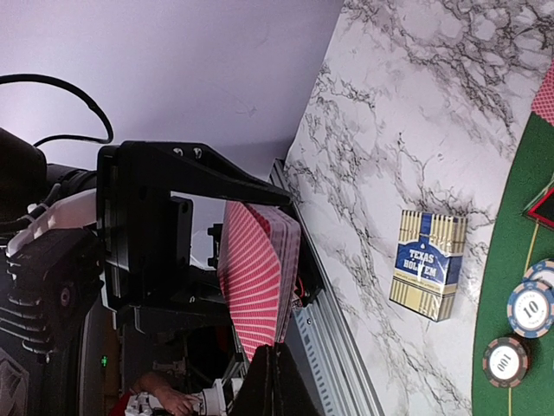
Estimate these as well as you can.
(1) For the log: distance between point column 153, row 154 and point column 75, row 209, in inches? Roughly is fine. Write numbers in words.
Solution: two inches
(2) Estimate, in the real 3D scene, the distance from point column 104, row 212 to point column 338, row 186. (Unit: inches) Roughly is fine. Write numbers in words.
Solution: thirteen inches
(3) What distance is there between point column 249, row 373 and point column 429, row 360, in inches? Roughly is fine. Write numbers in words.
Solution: nine inches
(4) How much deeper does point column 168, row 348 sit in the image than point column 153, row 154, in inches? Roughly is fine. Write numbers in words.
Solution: one hundred fifteen inches
